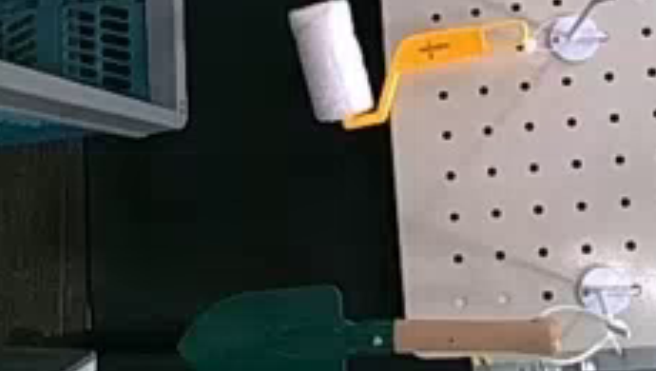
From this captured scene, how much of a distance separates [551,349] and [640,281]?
0.381 ft

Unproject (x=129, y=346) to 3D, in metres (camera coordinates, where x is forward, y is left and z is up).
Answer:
(0.497, 0.148, -0.121)

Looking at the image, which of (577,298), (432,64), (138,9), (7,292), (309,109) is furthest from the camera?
(7,292)

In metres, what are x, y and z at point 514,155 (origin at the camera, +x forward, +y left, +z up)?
(0.419, -0.130, 0.021)

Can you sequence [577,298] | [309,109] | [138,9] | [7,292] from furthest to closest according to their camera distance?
[7,292] → [309,109] → [577,298] → [138,9]

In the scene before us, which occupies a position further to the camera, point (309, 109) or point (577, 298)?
point (309, 109)

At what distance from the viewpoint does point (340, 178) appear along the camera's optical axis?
1.518ft

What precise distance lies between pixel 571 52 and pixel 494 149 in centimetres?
8.6

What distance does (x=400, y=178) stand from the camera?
44.0 cm

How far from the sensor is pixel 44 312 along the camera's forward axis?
1.688 feet

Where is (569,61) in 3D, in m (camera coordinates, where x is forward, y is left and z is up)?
(0.409, -0.167, 0.086)

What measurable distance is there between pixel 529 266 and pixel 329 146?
0.17 meters

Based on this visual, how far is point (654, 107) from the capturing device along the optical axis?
0.40m

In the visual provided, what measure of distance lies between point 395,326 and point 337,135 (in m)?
0.17

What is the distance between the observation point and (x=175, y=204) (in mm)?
495

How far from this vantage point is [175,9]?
1.219ft

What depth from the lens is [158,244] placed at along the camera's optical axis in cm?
49.7

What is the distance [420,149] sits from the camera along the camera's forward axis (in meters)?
0.44

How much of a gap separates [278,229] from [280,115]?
8.7 centimetres

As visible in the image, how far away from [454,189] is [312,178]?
0.11 metres

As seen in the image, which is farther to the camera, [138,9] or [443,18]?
[443,18]

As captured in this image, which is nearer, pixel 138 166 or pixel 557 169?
pixel 557 169

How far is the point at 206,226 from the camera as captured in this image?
0.49m
